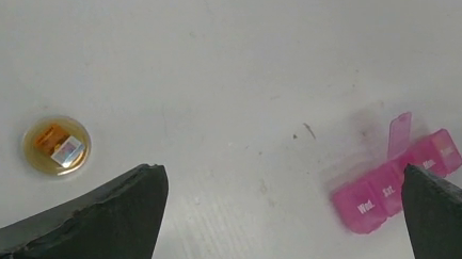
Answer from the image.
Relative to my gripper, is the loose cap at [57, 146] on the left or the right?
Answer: I'd say left.
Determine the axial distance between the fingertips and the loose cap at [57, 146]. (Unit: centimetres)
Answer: I'd say 6.8 cm.
